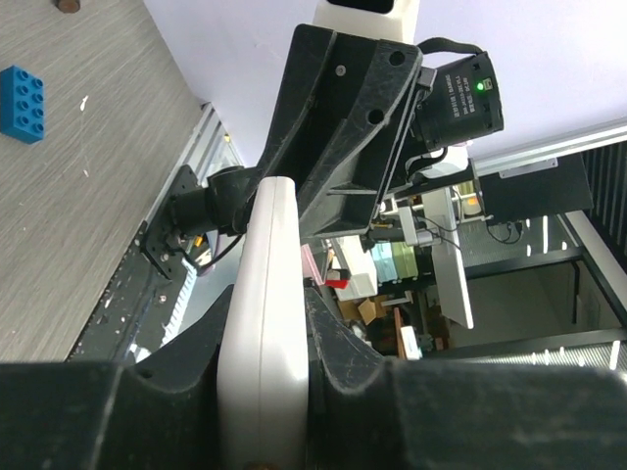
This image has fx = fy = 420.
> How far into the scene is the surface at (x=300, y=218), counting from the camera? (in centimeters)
18.8cm.
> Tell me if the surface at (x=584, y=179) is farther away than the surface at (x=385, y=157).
yes
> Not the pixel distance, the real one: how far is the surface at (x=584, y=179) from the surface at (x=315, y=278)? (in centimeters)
About 64.3cm.
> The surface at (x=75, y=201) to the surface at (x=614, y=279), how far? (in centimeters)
Just about 492.0cm.
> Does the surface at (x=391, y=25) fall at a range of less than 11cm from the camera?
no
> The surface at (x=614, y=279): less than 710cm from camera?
yes
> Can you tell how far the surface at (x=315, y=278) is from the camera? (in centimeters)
Close to 109.9cm.
